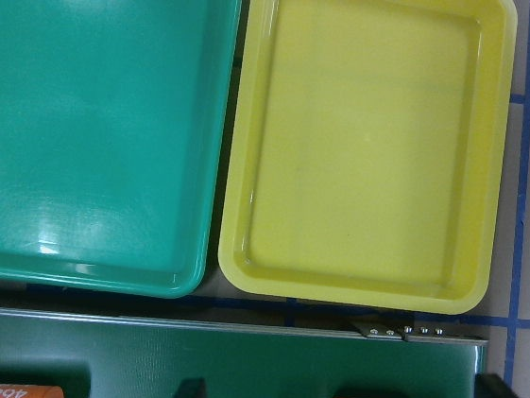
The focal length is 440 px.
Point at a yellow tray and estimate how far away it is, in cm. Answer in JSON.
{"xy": [366, 164], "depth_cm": 44.6}
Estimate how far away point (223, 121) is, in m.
0.409
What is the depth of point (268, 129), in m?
0.434
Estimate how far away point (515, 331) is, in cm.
46.4
